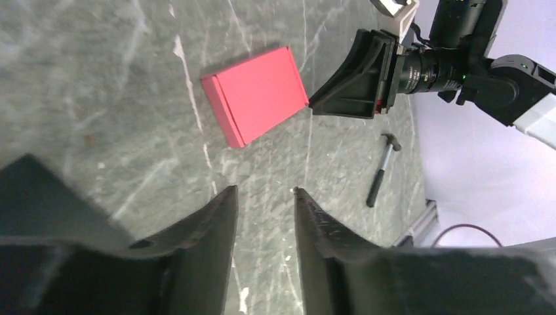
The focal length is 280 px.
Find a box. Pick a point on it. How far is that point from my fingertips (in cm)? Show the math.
Where the fingertips would meet: pixel (265, 192), depth ≈ 14.9 cm
Box: pixel (256, 91), depth ≈ 32.6 cm
Forward = object depth - fingertip depth = 32.6 - 14.9 = 17.7 cm
Right of the fingertips ≈ -1.8 cm
Down from the fingertips ≈ -9.5 cm
Straight-line distance = √(forward² + right² + down²) = √(17.7² + (-1.8)² + (-9.5)²) = 20.2 cm
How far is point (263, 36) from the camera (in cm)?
36.7
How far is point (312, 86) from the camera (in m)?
0.433
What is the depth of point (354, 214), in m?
0.513
